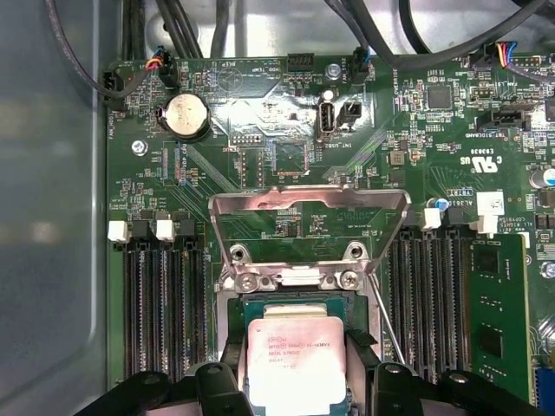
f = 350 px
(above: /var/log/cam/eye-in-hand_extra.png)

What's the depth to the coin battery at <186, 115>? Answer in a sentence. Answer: It's 160 millimeters away.
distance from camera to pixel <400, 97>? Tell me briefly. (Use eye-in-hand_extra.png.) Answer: Roughly 168 millimeters from the viewpoint.
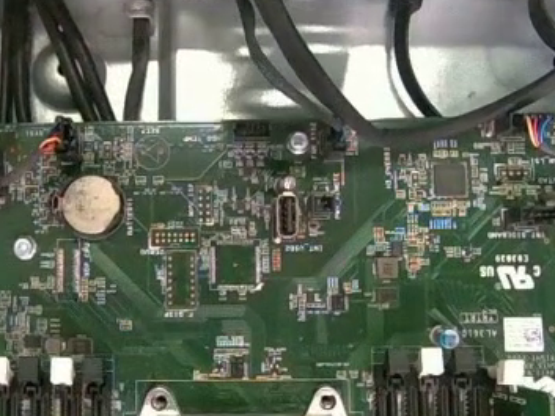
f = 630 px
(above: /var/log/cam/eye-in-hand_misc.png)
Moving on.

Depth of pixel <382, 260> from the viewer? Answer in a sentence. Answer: The depth is 216 millimeters.
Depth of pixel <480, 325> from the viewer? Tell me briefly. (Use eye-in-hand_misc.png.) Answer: About 218 millimeters from the camera.
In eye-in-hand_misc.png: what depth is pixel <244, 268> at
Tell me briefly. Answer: Looks like 212 millimeters.
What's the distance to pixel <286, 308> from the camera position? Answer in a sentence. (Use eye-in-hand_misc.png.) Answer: Pixel <286, 308> sits about 212 millimeters away.
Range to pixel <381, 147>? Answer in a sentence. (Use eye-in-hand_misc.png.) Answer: I'd say 224 millimeters.
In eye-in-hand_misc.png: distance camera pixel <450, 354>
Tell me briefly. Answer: Looks like 202 millimeters.
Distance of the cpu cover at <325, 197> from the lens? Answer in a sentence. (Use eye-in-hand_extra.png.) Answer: Its depth is about 163 millimeters.
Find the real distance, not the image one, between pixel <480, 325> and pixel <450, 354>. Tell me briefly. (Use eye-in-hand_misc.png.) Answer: Approximately 22 millimeters.
